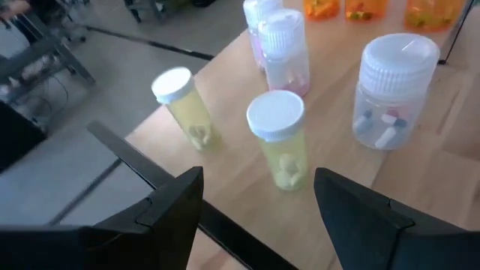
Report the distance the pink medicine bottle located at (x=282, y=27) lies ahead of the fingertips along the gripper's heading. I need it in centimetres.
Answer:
about 8 cm
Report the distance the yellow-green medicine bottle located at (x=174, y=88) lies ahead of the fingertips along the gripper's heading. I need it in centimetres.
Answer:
about 5 cm
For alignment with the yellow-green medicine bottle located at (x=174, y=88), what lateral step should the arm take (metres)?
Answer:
left: 0.05 m
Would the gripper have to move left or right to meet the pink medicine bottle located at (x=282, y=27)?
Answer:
right
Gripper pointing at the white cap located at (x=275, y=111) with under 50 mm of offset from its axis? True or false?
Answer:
true
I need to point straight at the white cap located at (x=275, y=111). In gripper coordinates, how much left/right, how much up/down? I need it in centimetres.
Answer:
right: 1 cm and up: 3 cm
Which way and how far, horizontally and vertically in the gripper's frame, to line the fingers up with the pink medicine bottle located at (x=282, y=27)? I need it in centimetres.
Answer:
right: 2 cm and up: 7 cm
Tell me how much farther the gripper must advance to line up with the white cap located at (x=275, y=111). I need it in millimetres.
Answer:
about 13 mm
